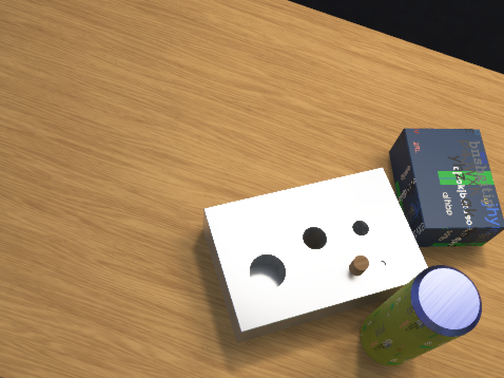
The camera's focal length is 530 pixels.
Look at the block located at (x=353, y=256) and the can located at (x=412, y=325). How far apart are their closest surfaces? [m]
0.01
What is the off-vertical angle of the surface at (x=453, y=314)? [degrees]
90
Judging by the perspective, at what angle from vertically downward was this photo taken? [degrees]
29
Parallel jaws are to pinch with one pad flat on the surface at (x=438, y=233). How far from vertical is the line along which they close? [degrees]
89
